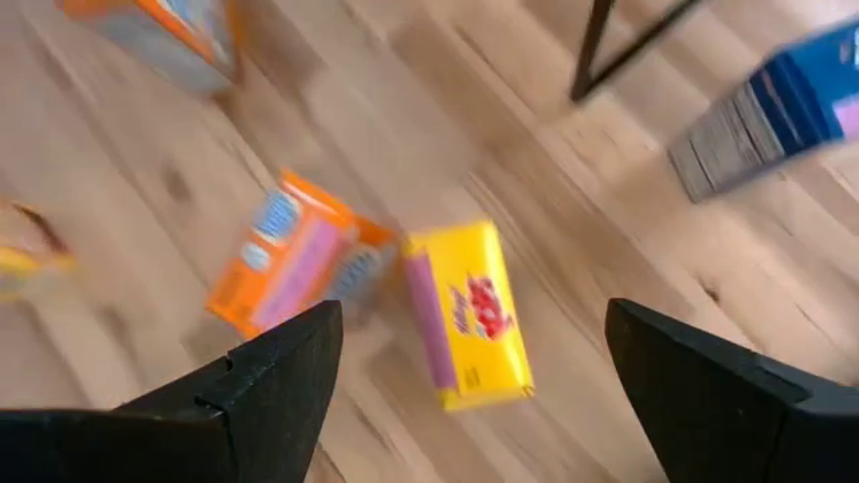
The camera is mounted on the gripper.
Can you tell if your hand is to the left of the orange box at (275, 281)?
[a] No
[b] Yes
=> a
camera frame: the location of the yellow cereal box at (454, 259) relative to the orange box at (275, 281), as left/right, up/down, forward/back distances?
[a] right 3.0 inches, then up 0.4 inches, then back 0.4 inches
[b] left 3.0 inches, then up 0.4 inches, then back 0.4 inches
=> a
